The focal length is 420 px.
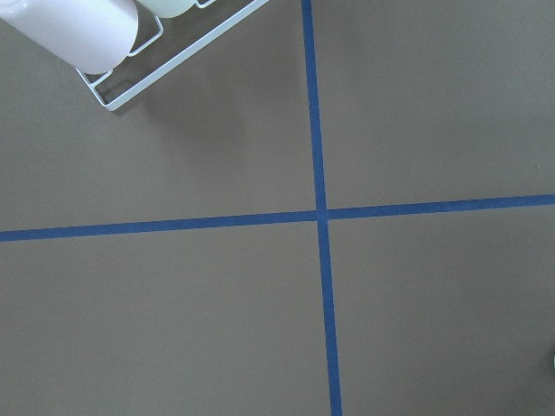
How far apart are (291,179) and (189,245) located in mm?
118

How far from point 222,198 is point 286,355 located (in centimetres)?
16.0

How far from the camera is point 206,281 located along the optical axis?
1.325ft

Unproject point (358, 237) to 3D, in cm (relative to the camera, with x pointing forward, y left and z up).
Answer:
(39.8, -7.7, -2.8)

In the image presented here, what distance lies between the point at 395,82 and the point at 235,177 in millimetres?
183

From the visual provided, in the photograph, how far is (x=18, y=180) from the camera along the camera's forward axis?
42.6cm

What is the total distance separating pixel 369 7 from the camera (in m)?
0.42

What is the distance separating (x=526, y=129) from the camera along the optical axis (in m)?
0.40

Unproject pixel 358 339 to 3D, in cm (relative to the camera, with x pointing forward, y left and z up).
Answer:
(38.9, -7.5, -12.2)

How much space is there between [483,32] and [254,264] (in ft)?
1.05

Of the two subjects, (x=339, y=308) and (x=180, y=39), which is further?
(x=180, y=39)

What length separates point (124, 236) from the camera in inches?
16.27

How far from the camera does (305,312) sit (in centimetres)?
39.4

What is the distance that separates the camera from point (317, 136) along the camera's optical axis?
0.41 m

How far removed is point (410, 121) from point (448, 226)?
107mm

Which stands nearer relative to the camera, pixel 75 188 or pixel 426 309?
pixel 426 309

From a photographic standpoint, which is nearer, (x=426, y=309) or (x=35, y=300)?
(x=426, y=309)

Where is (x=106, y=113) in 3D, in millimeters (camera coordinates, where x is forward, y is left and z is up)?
(427, 174, 96)

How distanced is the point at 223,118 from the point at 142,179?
0.329 ft

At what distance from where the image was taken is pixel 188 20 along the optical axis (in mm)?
428

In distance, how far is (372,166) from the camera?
0.40 m
